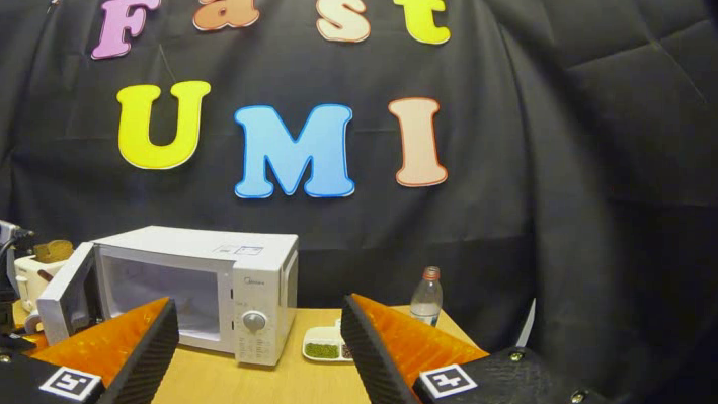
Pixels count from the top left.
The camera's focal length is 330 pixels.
Input: How far is point [390, 290] from me, looking through this camera? Measure in cm.
Output: That's 93.2 cm.
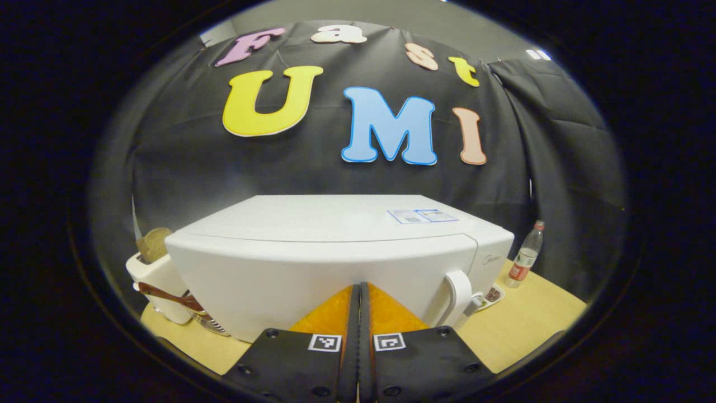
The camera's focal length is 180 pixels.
Input: How far is the white microwave located at [335, 246] from me, looking through this camera? Measure in cm.
Output: That's 14.8 cm.
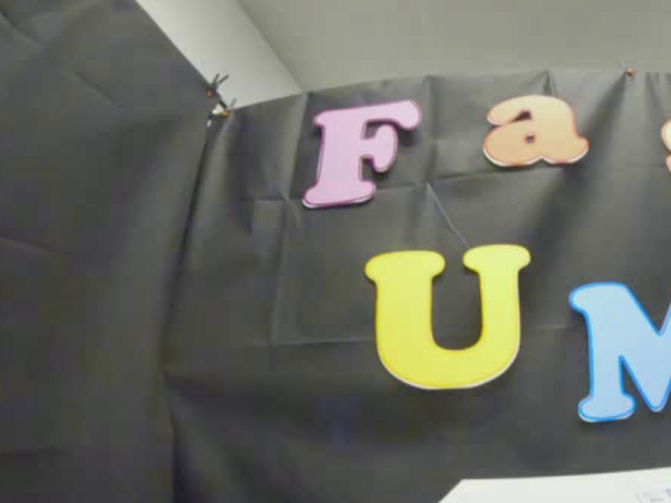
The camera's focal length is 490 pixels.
Input: How far is point [452, 239] from me, looking through this camera? Measure in cm.
Output: That's 105.9 cm.
